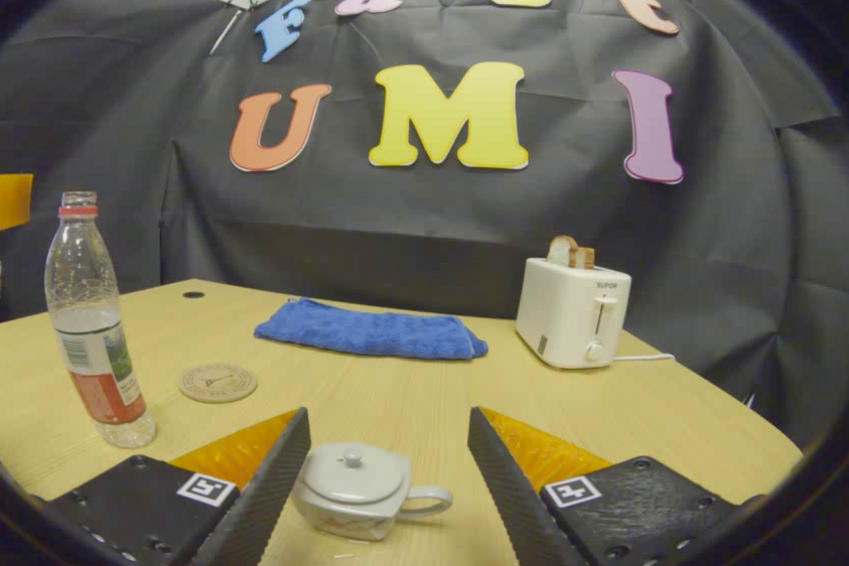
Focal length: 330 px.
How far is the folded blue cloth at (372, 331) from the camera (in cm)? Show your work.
Actual span ≈ 35.7 cm
Endpoints: (269, 319), (486, 345)
Apparent span = √((486 − 269)² + (345 − 319)²) = 219 px
Distance from the camera = focal length × actual span / apparent span = 330 × 35.7 / 219 = 53.8 cm
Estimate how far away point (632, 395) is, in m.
0.332
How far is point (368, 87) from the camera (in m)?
0.746
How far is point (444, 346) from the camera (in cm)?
47.2
